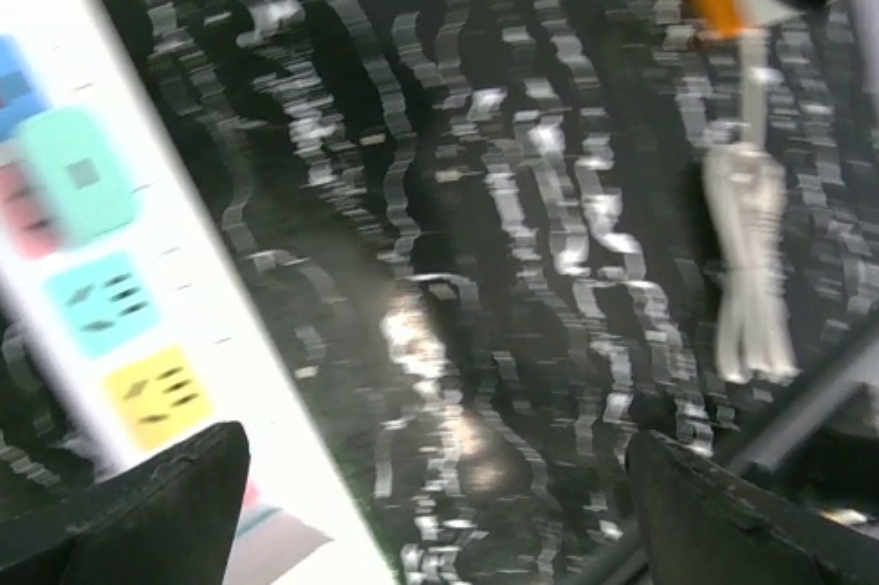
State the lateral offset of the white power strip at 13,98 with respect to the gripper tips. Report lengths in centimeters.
left: 15.7

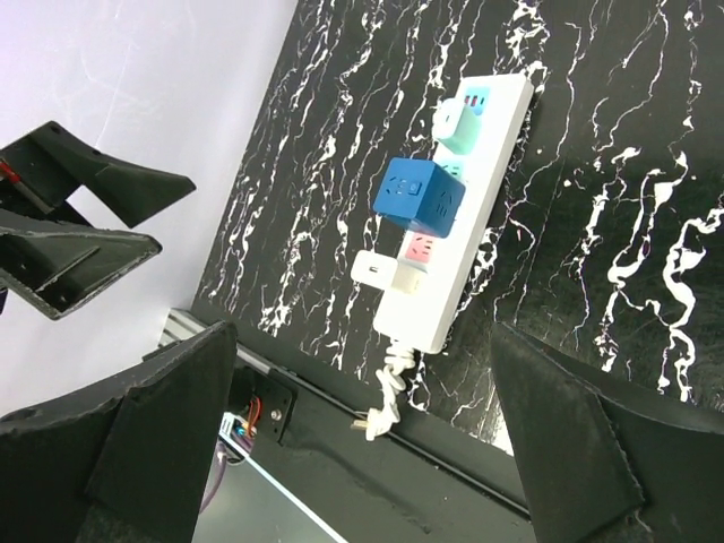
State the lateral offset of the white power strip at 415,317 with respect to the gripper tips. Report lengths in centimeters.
right: 5.3

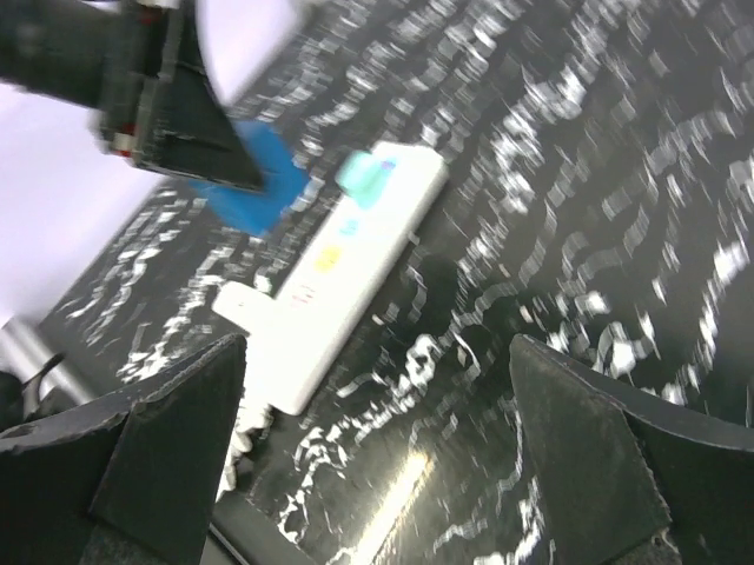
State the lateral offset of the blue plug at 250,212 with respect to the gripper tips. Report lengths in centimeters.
left: 9.1

